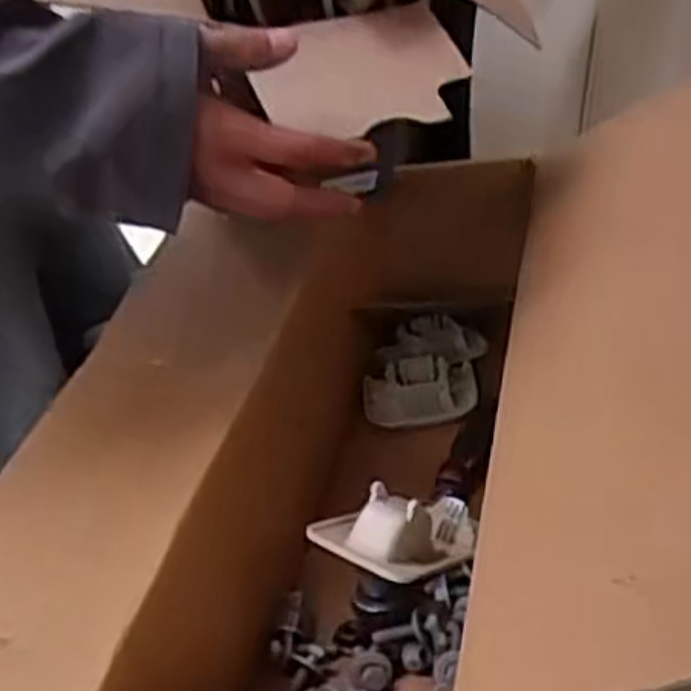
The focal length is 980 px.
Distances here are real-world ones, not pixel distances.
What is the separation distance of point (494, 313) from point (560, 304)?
0.31m

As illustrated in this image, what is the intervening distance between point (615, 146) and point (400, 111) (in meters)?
0.33

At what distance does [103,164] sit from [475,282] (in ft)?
1.62

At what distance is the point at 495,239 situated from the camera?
3.118 feet

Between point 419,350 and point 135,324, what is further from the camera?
point 419,350

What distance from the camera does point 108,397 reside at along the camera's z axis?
27.33 inches

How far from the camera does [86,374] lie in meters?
0.71

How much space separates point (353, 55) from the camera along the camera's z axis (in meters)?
0.62

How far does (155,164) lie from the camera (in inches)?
22.07

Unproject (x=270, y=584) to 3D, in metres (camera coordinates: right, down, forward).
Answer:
(-0.052, 0.166, 0.675)

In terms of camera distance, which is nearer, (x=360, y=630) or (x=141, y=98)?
(x=141, y=98)

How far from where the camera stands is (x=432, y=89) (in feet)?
1.98

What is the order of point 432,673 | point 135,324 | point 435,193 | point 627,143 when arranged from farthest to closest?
point 435,193 → point 627,143 → point 135,324 → point 432,673

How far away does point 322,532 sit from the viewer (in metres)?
0.57

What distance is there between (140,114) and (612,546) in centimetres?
32.7

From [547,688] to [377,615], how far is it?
283 millimetres

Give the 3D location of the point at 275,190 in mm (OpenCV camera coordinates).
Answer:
(-38, -86, 580)

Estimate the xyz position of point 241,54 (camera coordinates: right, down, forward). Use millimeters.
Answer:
(-52, -149, 544)

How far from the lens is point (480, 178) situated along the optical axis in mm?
920

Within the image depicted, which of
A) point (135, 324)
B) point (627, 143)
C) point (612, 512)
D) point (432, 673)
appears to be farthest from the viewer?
point (627, 143)

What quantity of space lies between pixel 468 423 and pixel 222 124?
36.3cm

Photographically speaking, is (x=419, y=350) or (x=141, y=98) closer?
(x=141, y=98)

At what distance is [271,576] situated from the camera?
0.68 meters
